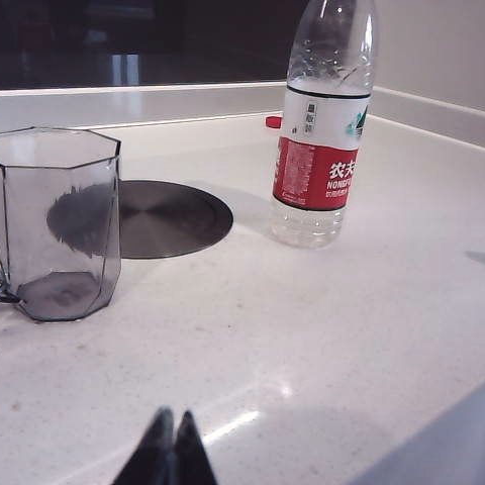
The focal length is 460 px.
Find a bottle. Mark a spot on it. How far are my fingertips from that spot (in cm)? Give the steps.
Where the fingertips would meet: pixel (176, 427), depth: about 9.5 cm
Bottle: pixel (329, 78), depth: about 32.8 cm
Forward = object depth - fingertip depth = 32.8 - 9.5 = 23.3 cm
Right of the fingertips: about 8.7 cm
Down from the fingertips: about -15.6 cm
Distance = sqrt(forward^2 + right^2 + down^2) = sqrt(23.3^2 + 8.7^2 + (-15.6)^2) = 29.4 cm
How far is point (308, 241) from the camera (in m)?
0.399
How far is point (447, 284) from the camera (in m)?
0.361
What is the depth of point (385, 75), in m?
0.928
